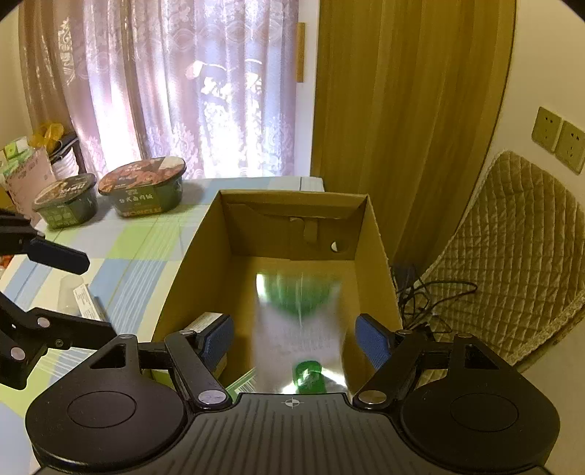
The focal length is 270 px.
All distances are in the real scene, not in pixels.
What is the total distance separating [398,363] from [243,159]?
157.7cm

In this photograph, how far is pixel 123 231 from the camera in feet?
1.647

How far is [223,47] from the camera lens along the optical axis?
41.16 inches

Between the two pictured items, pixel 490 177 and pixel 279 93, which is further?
pixel 279 93

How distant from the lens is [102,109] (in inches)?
44.36

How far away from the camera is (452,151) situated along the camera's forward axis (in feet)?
1.971

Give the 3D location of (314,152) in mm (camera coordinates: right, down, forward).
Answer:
(54, -235, 615)

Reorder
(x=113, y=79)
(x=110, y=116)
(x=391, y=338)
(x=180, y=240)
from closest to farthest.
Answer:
1. (x=391, y=338)
2. (x=180, y=240)
3. (x=113, y=79)
4. (x=110, y=116)

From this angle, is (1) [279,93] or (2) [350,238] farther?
(1) [279,93]

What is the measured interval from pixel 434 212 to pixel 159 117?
142.6 cm

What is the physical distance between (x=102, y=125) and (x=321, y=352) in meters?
1.686

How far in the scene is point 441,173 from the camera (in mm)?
649

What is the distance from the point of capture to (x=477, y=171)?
25.02 inches

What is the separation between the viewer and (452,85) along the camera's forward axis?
476mm

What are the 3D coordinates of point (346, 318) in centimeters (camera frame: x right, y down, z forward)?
(7.6, 9.4, 36.9)

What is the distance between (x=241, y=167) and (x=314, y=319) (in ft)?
4.448

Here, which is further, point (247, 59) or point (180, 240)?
point (247, 59)

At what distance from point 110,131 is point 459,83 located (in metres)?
1.687

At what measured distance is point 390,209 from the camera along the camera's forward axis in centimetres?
73.4

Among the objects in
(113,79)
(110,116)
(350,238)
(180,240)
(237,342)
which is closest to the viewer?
(237,342)

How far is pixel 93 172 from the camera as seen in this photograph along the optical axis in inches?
55.55

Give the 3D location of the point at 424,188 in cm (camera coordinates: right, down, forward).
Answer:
(37.0, -17.7, 68.3)

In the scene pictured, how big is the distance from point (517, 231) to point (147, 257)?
76.1 cm
